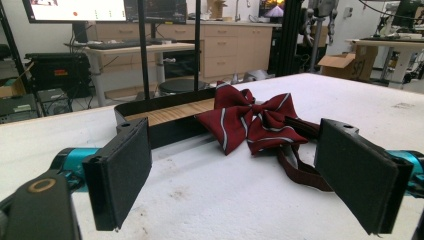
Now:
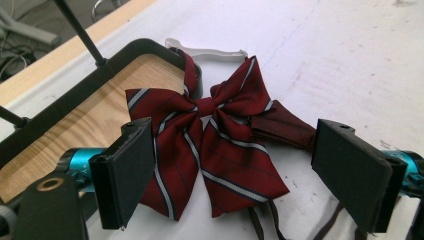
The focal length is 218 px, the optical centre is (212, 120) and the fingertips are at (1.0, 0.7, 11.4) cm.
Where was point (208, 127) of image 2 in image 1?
[256, 118]
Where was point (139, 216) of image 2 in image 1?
[205, 148]
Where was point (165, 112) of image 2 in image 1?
[232, 102]
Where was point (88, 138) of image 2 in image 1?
[177, 116]
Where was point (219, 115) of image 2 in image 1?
[264, 114]
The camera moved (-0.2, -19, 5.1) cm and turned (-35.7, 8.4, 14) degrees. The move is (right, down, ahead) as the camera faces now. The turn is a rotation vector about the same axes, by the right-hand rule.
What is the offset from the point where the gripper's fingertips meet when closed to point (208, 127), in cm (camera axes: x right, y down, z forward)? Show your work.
Same point in image 1: (256, 118)
Lens distortion: small
Without the rotation = (256, 118) rotated by (35.7, -8.4, -14) degrees = (208, -47)
Parallax in y = -47 − 127 = -174 px
Pixels from centre = -47 − 120 = -167 px
Depth = (focal length × move down − pixels from centre × move ahead) ÷ parallax = (218 × (-19) − (-167) × 5.1) ÷ (-174) = (-4142 − (-851.7)) ÷ (-174) = -3290.3 ÷ (-174) = 18.9 cm
Right of the camera = (x − centre x) × depth ÷ focal length = (208 − 212) × 18.9 ÷ 218 = -0.3 cm
Down from the camera = (y − centre y) × depth ÷ focal length = (127 − 120) × 18.9 ÷ 218 = 0.6 cm
From the fingertips = (right, down, depth) − fingertips = (-0.3, 0.6, 18.9) − (1.0, 0.7, 11.4) = (-1.3, -0.1, 7.5) cm
Between the fingers? no
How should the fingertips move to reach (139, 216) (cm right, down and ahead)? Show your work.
Same point in image 1: (205, 148)
Lens distortion: small
Without the rotation = (205, 148) rotated by (35.7, -8.4, -14) degrees = (158, 8)
Parallax in y = 8 − 216 = -208 px
Pixels from centre = 8 − 120 = -112 px
Depth = (focal length × move down − pixels from centre × move ahead) ÷ parallax = (218 × (-19) − (-112) × 5.1) ÷ (-208) = (-4142 − (-571.2)) ÷ (-208) = -3570.8 ÷ (-208) = 17.2 cm
Right of the camera = (x − centre x) × depth ÷ focal length = (139 − 212) × 17.2 ÷ 218 = -5.8 cm
Down from the camera = (y − centre y) × depth ÷ focal length = (216 − 120) × 17.2 ÷ 218 = 7.6 cm
From the fingertips = (right, down, depth) − fingertips = (-5.8, 7.6, 17.2) − (1.0, 0.7, 11.4) = (-6.8, 6.9, 5.8) cm
Between the fingers? no
